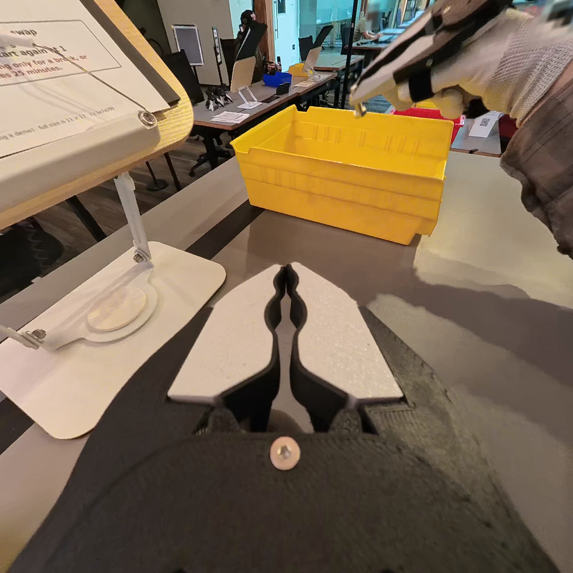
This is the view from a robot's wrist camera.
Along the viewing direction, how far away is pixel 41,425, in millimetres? 207 millimetres
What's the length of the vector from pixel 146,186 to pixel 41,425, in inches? 128.3 inches
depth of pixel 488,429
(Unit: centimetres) 19.7 centimetres
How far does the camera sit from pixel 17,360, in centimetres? 24.8 centimetres
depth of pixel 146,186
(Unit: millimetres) 2830 millimetres
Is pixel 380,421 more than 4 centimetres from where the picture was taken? Yes
